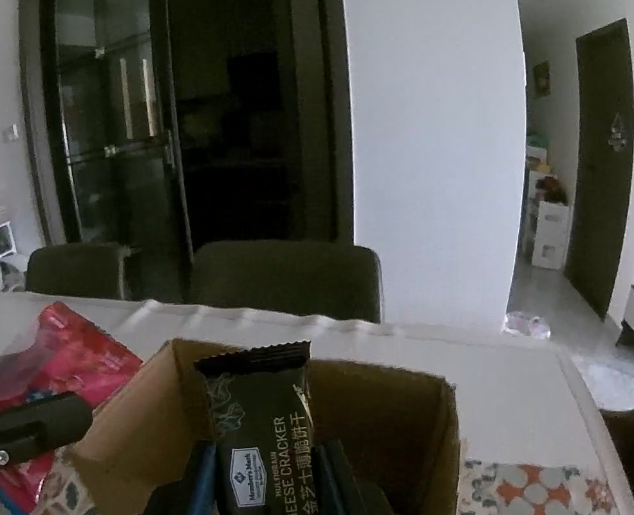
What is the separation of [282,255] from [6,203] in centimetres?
193.4

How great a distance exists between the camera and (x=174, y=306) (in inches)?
29.19

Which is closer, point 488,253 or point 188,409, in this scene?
point 188,409

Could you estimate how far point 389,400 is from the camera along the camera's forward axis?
0.280m

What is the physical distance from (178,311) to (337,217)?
82.7 centimetres

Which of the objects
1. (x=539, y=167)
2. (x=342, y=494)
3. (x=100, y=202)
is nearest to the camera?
(x=342, y=494)

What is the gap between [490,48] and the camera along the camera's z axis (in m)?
1.112

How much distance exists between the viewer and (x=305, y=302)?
719mm

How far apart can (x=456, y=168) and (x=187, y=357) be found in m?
1.186

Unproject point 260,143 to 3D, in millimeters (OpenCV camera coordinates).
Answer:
(-216, -471, 1563)

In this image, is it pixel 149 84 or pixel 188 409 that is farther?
pixel 149 84

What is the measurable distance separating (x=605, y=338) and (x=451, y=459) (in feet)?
8.554

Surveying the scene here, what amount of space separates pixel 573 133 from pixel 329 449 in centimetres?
374.7

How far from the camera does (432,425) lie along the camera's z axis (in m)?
0.275

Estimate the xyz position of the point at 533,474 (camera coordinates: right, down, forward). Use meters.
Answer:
(0.245, 0.214, 0.336)

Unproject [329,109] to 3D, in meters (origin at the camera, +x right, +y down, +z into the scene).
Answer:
(0.056, -0.547, 1.395)

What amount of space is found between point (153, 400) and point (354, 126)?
3.887 feet

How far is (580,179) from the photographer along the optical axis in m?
2.790

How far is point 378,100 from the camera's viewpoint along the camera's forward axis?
4.107 ft

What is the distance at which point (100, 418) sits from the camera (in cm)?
22.0

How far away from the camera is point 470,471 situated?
350mm

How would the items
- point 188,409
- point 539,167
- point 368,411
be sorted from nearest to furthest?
1. point 368,411
2. point 188,409
3. point 539,167

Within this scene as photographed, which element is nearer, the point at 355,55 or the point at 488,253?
the point at 355,55
